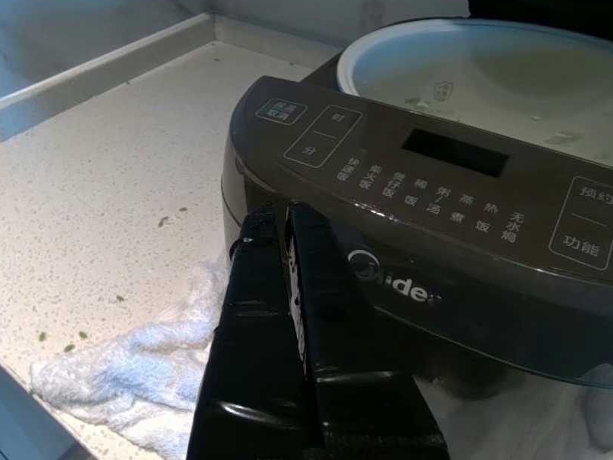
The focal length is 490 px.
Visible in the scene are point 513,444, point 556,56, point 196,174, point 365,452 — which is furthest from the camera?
point 196,174

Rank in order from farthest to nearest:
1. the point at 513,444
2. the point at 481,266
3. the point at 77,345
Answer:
the point at 77,345, the point at 513,444, the point at 481,266

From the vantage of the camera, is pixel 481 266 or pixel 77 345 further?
pixel 77 345

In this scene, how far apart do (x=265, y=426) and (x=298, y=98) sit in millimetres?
203

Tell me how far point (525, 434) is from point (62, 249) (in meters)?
0.391

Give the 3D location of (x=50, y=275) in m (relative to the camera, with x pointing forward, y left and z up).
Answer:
(0.407, 0.226, -0.040)

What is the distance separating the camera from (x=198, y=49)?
787 mm

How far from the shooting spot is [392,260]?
19.2 cm

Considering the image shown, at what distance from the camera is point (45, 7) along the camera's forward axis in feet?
1.829

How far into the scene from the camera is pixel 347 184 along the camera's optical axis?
20.4 centimetres

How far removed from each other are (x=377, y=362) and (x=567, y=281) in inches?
4.67

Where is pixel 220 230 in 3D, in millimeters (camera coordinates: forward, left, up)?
(463, 84, -1)

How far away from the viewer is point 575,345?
0.179 m

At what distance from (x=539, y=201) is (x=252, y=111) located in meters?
0.133

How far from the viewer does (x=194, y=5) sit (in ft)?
2.531

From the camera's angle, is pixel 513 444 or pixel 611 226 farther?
pixel 513 444

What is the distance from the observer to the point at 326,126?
23.3 centimetres

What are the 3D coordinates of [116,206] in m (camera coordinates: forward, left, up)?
(0.482, 0.195, 0.024)

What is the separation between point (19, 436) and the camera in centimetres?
84.3

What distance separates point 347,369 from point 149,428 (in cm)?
27.6

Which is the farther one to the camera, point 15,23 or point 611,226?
point 15,23

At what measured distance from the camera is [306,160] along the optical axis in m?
0.216

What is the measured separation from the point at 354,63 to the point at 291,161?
0.560 feet
